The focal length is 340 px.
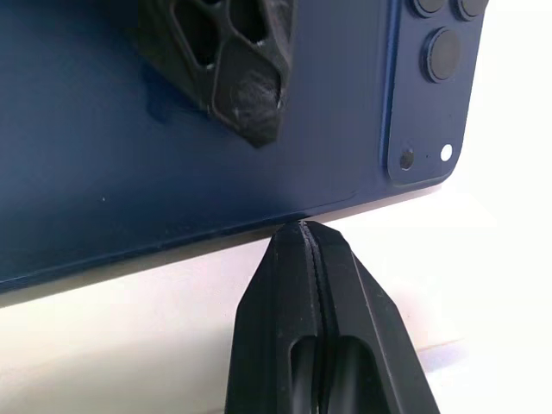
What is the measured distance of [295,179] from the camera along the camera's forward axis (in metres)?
0.09

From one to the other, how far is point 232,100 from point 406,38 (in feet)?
0.22

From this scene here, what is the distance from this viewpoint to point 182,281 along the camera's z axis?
3.55 inches

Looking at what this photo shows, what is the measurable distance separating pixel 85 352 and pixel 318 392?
5.7 cm

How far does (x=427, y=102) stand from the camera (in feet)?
0.37

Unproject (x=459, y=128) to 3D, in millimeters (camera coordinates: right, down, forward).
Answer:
(69, -29, 125)

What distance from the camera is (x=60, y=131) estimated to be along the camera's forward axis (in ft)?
0.22

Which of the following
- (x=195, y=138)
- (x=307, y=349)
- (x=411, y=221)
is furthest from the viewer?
(x=411, y=221)

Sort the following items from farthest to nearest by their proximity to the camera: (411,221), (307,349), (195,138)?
(411,221) → (195,138) → (307,349)

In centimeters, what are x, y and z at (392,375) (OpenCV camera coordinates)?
(1.9, 2.7, 5.4)

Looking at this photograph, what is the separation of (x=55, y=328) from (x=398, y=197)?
0.11 meters

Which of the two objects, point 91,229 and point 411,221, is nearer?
point 91,229

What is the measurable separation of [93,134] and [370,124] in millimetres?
76

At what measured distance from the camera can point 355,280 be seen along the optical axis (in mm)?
67

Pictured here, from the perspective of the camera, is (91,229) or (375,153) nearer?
(91,229)

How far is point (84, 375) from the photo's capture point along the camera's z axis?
81 millimetres

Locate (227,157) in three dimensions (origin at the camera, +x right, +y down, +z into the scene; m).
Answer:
(-0.011, -0.012, 0.083)

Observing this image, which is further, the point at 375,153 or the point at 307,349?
the point at 375,153

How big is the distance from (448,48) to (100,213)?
11.3 centimetres

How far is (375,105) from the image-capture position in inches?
4.05

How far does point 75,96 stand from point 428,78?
101 mm

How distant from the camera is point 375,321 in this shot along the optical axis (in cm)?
6.2

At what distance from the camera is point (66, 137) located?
69 mm
